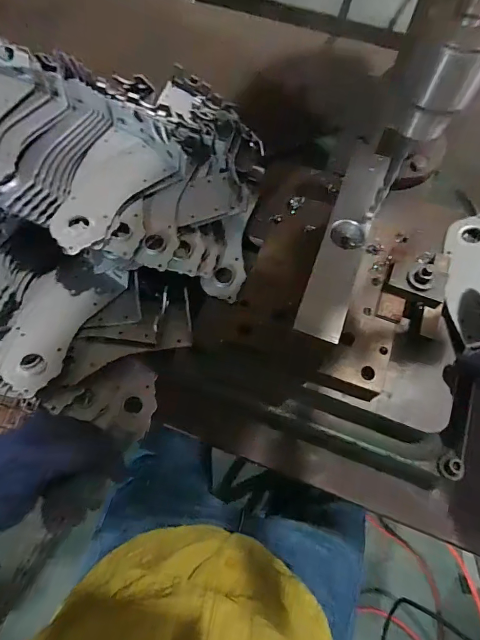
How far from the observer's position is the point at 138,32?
791 mm

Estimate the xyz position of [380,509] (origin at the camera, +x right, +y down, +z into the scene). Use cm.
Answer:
(16.2, 21.9, 44.9)

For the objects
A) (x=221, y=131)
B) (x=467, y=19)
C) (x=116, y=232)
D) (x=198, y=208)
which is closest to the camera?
(x=467, y=19)

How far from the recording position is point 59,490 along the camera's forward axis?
35.8cm

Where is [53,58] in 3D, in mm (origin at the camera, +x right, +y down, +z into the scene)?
(-249, -349, 514)

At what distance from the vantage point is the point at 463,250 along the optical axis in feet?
1.571

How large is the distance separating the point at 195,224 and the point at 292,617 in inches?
17.45

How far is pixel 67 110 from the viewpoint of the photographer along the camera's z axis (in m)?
0.475

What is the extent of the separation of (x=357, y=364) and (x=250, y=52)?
2.191ft

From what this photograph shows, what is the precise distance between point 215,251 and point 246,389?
172 millimetres

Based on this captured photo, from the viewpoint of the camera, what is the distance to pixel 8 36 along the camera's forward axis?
3.148 feet

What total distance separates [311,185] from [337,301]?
0.233 meters

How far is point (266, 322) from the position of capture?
0.450 m

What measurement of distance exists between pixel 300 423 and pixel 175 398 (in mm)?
161

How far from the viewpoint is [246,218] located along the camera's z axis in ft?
1.634

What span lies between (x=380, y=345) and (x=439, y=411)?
0.095 metres

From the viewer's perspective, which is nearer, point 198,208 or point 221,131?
point 198,208

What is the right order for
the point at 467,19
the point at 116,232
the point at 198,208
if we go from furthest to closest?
the point at 198,208 > the point at 116,232 > the point at 467,19

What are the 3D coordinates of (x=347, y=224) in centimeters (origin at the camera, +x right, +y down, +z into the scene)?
(10.2, -9.1, 36.5)

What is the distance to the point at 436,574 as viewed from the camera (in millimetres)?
1072

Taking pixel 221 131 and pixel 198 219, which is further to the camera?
pixel 221 131

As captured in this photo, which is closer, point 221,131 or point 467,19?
point 467,19

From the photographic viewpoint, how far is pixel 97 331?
1.467ft
